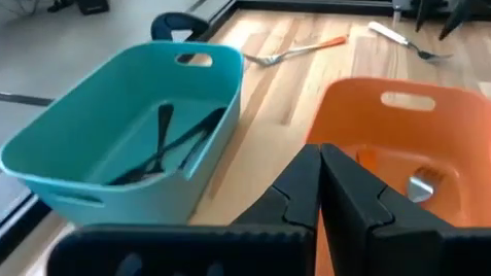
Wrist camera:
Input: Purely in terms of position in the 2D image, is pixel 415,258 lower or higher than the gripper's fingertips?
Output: lower
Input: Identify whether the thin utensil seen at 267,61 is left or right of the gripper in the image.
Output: left
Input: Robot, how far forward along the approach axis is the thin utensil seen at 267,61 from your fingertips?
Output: ~393 mm
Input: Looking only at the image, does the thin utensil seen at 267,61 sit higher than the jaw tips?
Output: yes
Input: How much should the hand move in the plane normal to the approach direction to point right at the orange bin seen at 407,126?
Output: 99 mm to the right / 75 mm down
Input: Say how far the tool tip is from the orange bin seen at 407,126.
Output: ~230 mm
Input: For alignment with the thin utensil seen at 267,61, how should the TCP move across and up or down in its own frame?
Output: 48 mm to the left / 58 mm down
